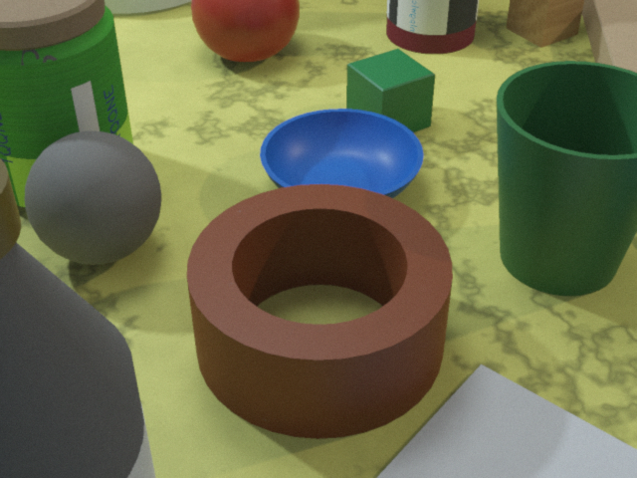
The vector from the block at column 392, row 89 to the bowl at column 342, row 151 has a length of 4.6 cm.
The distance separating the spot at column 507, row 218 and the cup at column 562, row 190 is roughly 4.5 cm.
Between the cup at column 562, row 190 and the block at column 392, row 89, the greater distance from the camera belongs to the block.
